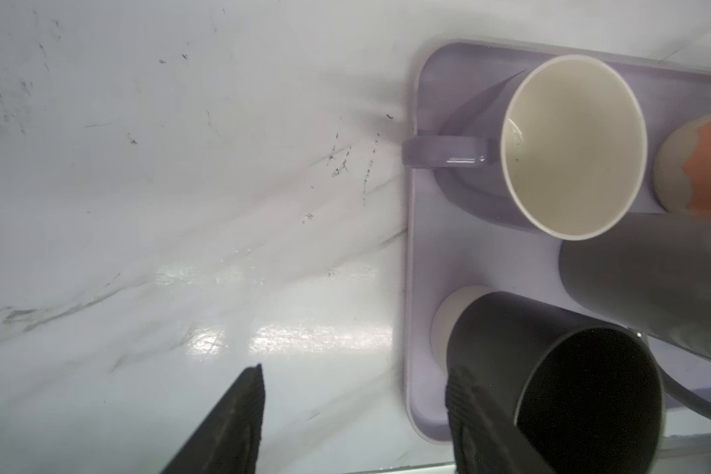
How should I move, left or right, to get my gripper in line with the black cup @ (583, 397)?
Answer: right
Suppose you drive the end effector forward by 12 cm. Would you still come up short of the black cup @ (583, 397)?
Answer: no
image from the wrist: is it up or down to get on the black cup @ (583, 397)
Answer: down
